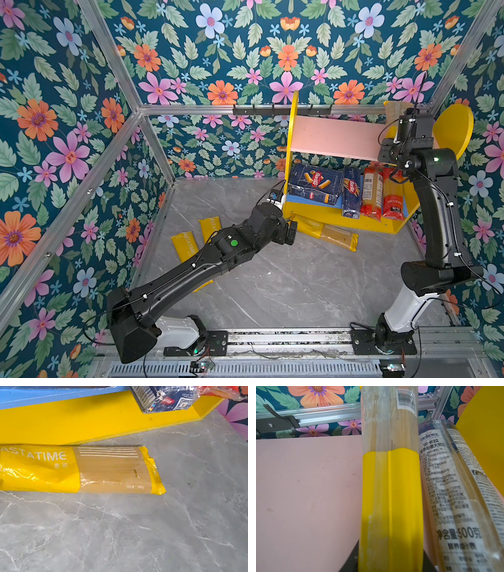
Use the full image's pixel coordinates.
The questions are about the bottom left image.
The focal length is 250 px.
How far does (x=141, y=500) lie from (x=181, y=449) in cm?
15.0

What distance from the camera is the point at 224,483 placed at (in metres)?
0.575

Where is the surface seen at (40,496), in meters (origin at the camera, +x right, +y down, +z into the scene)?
(-0.132, 0.029, 0.392)

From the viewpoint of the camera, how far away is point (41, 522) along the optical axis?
1.237 ft

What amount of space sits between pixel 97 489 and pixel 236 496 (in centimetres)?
27.6

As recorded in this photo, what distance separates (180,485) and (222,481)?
9.0 centimetres

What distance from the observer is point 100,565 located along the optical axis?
397 millimetres

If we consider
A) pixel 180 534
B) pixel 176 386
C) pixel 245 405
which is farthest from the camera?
pixel 245 405

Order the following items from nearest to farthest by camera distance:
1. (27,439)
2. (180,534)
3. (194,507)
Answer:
1. (27,439)
2. (180,534)
3. (194,507)

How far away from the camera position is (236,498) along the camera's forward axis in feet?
1.871

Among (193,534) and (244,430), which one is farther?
(244,430)

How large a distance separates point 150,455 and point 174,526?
0.411 ft

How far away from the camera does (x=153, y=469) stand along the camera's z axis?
489 mm

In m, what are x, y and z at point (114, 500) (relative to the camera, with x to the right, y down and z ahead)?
(-0.019, 0.035, 0.452)

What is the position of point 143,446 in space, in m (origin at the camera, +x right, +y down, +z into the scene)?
(0.030, -0.061, 0.531)

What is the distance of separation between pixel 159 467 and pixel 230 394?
168 mm

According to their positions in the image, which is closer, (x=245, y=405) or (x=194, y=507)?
(x=194, y=507)

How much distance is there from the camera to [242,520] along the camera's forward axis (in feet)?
1.808

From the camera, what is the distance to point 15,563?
1.103ft

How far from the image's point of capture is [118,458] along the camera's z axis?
45.5 centimetres

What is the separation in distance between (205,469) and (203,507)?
3.06 inches

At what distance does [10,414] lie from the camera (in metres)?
0.411

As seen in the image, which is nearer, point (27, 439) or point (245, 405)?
point (27, 439)
